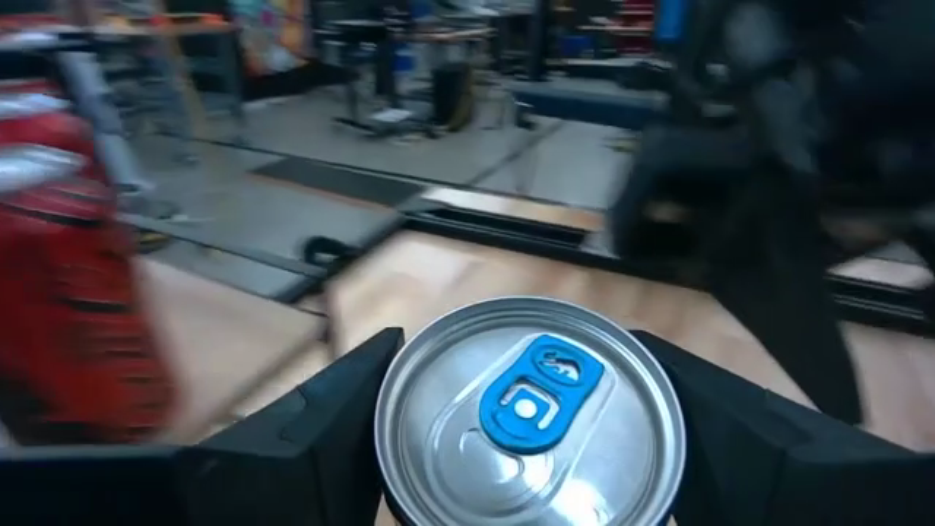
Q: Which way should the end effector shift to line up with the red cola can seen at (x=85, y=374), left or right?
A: left
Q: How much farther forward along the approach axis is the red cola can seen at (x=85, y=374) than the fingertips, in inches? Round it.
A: 2
